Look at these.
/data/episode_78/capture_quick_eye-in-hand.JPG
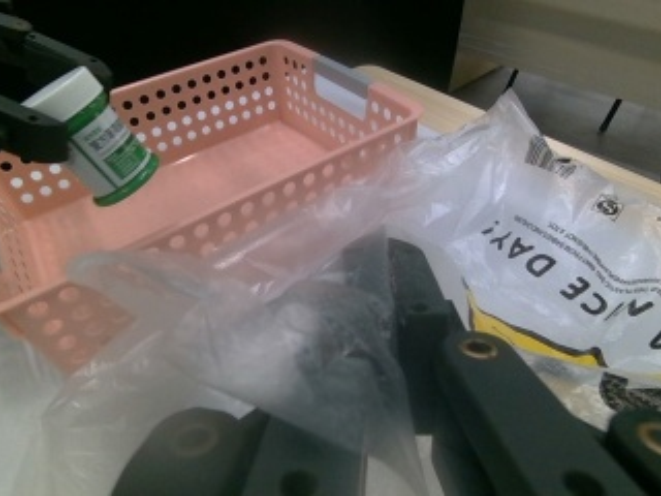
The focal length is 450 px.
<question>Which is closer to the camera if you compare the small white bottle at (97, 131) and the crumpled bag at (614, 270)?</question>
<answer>the small white bottle</answer>
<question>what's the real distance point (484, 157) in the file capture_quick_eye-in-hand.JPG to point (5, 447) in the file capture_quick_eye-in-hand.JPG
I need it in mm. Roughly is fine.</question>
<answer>335 millimetres</answer>
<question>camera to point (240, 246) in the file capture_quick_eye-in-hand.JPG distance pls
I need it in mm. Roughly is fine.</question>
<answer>286 millimetres</answer>
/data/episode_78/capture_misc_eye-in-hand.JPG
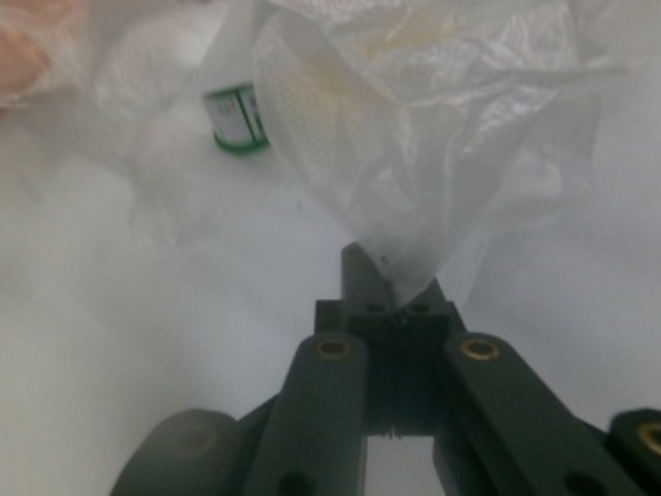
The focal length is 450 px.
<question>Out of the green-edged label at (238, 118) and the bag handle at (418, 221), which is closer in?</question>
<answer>the bag handle</answer>
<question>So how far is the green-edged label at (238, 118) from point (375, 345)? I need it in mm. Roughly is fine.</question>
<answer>173 millimetres</answer>
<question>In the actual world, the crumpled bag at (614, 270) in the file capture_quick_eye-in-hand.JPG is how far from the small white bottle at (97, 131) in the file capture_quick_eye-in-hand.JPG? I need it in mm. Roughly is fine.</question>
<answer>285 millimetres</answer>
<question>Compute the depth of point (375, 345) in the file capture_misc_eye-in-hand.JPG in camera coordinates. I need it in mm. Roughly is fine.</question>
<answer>81 millimetres</answer>
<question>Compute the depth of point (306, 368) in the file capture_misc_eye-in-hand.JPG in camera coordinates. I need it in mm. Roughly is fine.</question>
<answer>67 millimetres</answer>
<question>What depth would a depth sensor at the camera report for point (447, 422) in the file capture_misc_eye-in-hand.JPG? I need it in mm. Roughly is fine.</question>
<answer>71 millimetres</answer>
